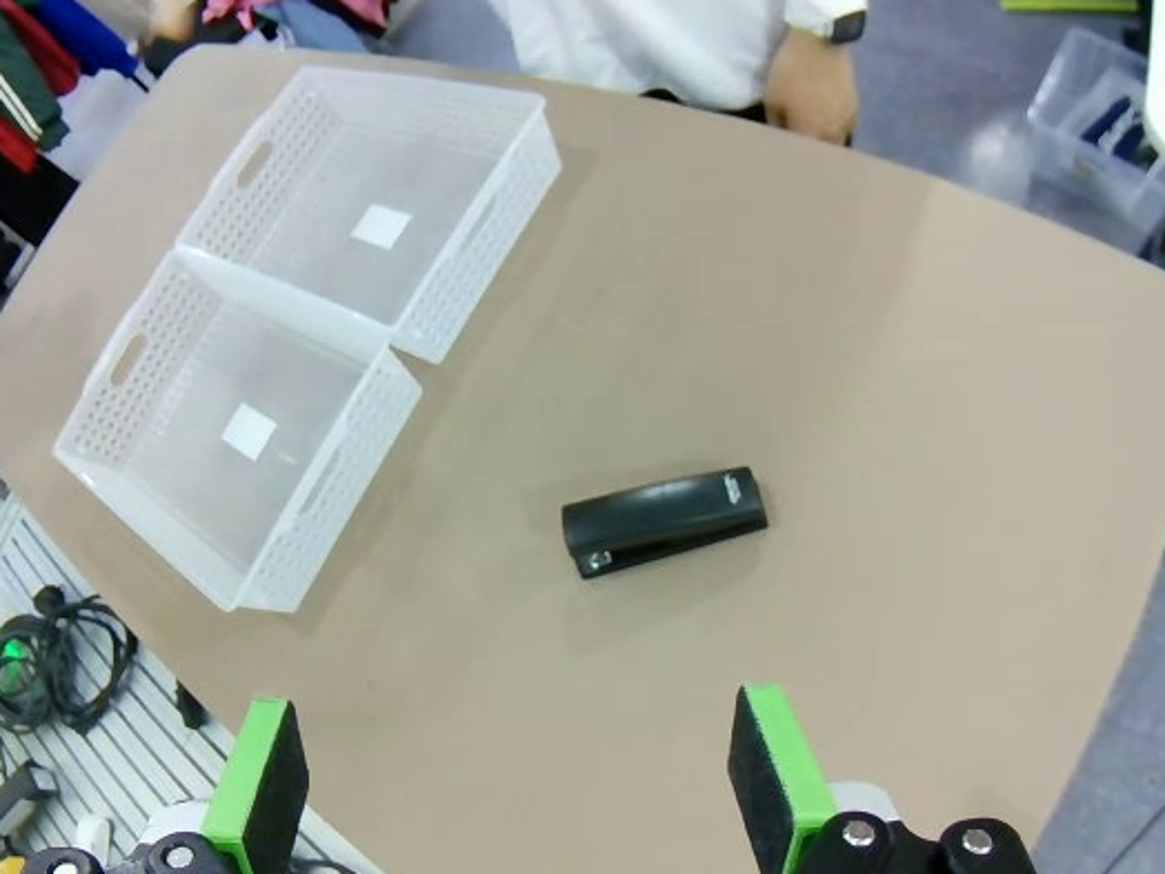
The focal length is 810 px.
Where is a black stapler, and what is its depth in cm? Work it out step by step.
Position in the image: (616, 532)
Endpoints: (568, 544), (759, 492)
Apparent size = sqrt((759 - 568)**2 + (544 - 492)**2) = 198 px
Physical size ~ 11.3 cm
Depth = focal length * physical size / apparent size = 810 * 11.3 / 198 = 46.2 cm
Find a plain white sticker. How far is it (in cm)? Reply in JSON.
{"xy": [383, 223], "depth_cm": 66.7}
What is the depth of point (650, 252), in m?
0.556
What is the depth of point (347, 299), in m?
0.655
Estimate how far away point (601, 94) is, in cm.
62.4
